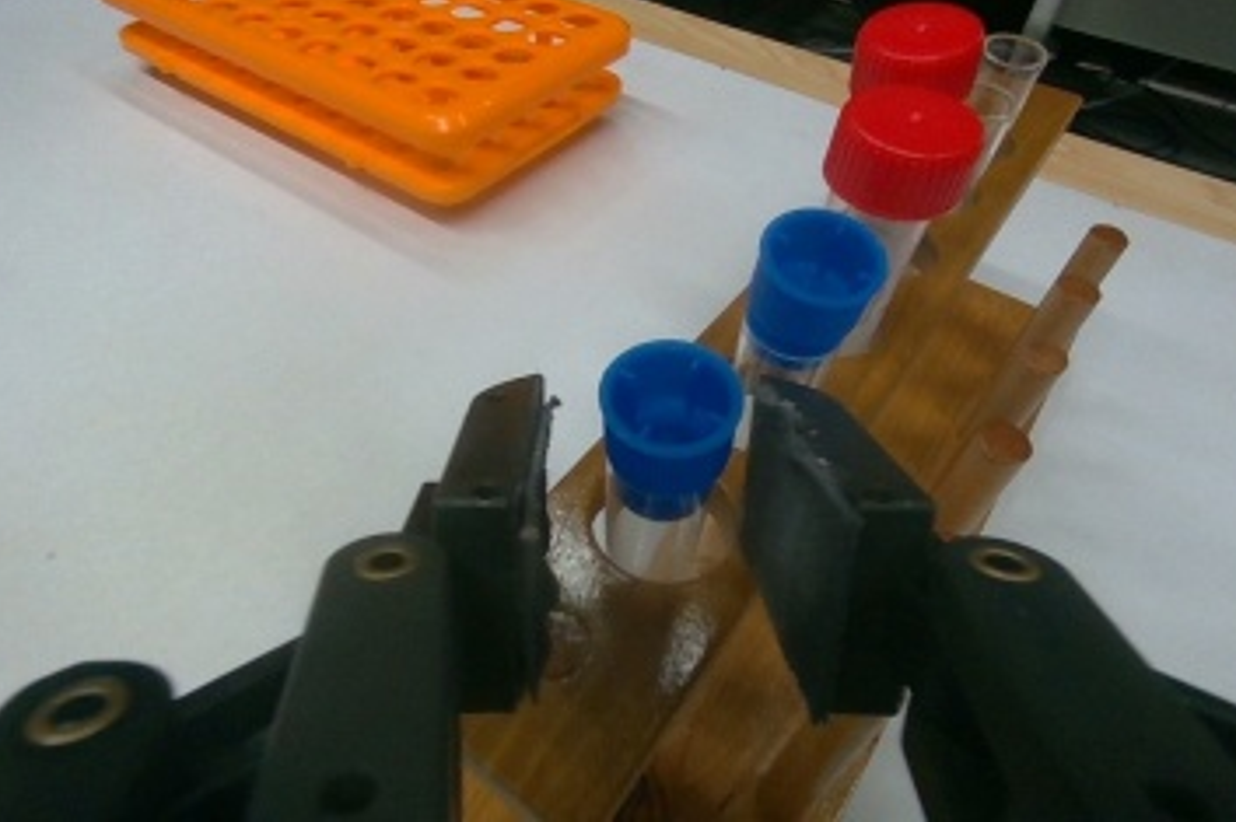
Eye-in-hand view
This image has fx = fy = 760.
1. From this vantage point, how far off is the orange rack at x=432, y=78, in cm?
29.4
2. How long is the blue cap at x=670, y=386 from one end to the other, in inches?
0.7
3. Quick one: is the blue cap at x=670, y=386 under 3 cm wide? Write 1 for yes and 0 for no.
1
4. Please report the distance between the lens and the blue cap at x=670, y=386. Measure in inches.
3.1
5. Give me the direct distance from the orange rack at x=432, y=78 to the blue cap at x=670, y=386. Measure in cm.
25.8
